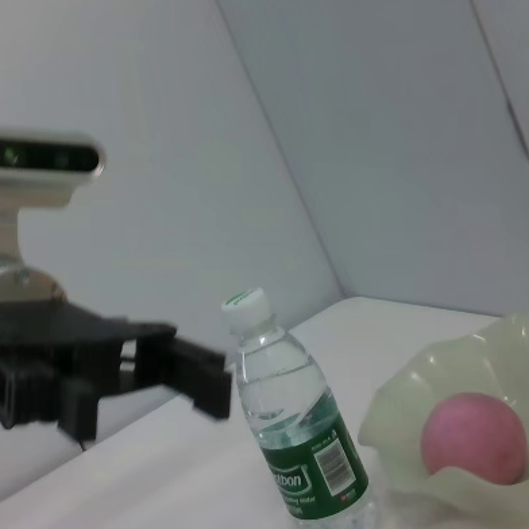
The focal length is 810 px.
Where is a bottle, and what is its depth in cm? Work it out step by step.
Pixel: (286, 397)
Opposite edges: (254, 433), (333, 398)
Apparent size = √((333 - 254)² + (433 - 398)²) = 86 px
Real size ≈ 5.7 cm
Depth = focal length · real size / apparent size = 810 · 5.7 / 86 = 53.7 cm
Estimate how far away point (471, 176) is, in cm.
73.0
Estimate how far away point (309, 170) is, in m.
0.984
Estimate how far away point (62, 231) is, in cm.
92.7
